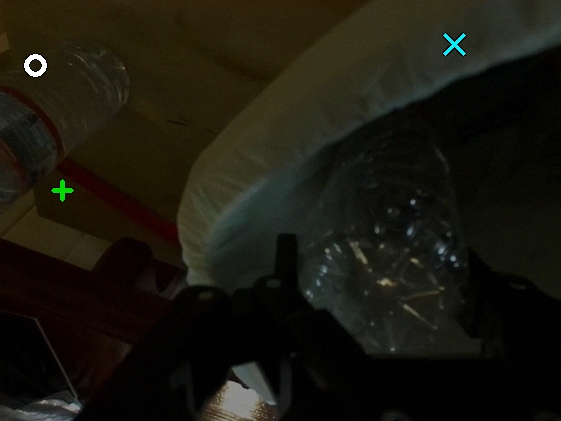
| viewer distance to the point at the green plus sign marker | 0.46 meters. |
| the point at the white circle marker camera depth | 0.29 meters. |
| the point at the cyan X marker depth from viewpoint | 0.09 meters. |
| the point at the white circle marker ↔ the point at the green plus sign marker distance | 0.19 meters. |
